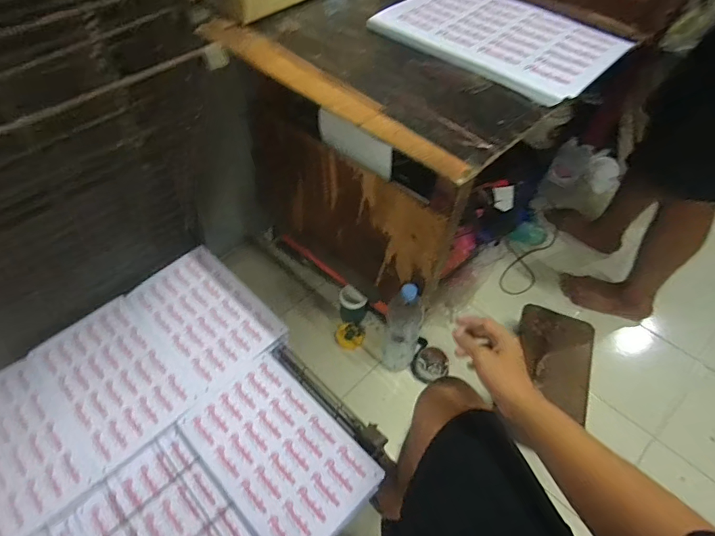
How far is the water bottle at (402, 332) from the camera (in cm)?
106.5
